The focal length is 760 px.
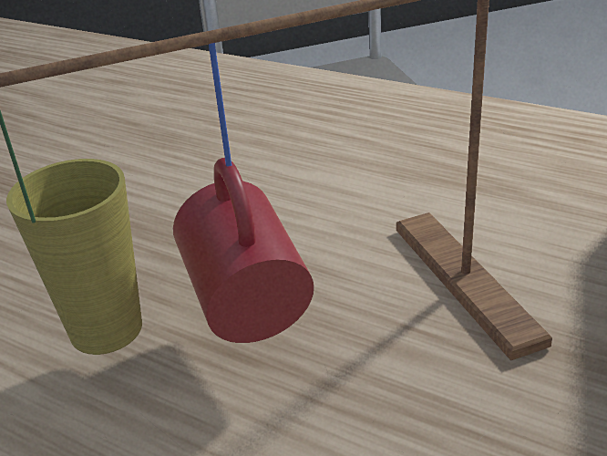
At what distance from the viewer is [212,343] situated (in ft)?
1.713

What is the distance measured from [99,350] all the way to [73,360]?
0.186 ft

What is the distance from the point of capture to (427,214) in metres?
0.610

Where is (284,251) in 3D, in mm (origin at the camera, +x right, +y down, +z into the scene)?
(-11, 13, 439)

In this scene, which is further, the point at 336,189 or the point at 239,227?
the point at 336,189

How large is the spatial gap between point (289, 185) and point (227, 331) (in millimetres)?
255

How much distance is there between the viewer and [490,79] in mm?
2754

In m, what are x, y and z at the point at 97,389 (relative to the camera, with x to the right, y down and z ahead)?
(-0.134, 0.105, 0.493)

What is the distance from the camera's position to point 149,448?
17.79 inches

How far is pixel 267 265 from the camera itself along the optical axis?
429mm

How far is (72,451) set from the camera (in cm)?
45.3

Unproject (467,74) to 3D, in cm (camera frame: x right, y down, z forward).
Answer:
(60.1, -56.4, 280.7)

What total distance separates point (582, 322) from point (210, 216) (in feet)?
0.849

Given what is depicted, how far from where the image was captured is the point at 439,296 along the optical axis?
0.546m

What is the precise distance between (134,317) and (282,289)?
0.100 m

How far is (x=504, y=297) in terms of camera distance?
1.714ft

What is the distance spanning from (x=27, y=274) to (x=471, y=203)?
1.136 ft

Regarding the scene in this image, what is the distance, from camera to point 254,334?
18.21 inches

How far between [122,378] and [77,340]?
0.155 ft
